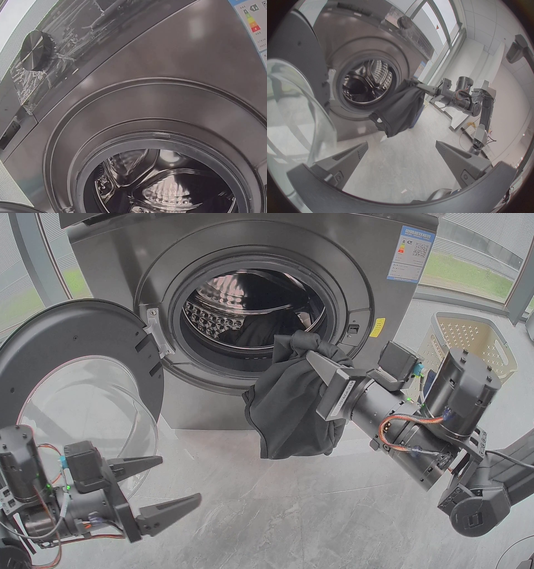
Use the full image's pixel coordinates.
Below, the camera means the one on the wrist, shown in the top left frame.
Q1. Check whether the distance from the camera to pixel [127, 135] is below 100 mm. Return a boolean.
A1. false

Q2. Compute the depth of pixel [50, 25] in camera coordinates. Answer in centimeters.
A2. From the lens, pixel [50, 25] is about 22.6 cm away.

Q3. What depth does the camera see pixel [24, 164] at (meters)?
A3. The distance from the camera to pixel [24, 164] is 0.304 m.

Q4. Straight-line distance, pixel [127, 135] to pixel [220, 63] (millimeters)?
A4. The distance separating pixel [127, 135] and pixel [220, 63] is roughly 143 mm.

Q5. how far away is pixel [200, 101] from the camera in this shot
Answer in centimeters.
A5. The distance from the camera to pixel [200, 101] is 19.7 cm.

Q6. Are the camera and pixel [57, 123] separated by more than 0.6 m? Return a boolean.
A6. false

